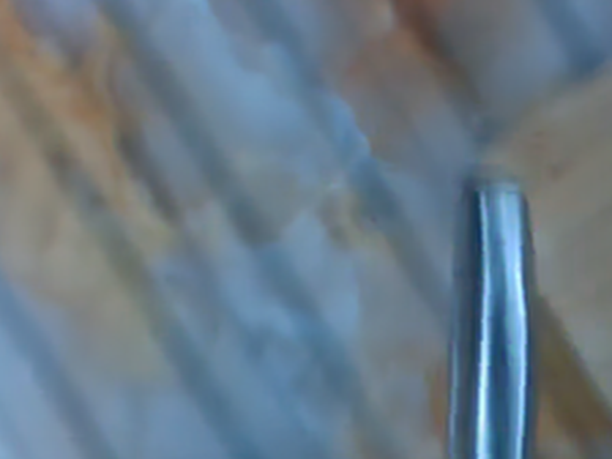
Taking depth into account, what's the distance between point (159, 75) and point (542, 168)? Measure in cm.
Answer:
12 cm.
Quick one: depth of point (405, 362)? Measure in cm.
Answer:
39 cm.
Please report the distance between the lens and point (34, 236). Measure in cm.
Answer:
41 cm.
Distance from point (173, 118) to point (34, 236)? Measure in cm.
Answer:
6 cm.
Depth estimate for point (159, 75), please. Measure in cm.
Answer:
40 cm.
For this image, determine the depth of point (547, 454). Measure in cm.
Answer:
39 cm.
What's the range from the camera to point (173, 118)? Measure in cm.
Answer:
40 cm.
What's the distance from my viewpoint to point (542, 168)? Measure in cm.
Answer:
37 cm.
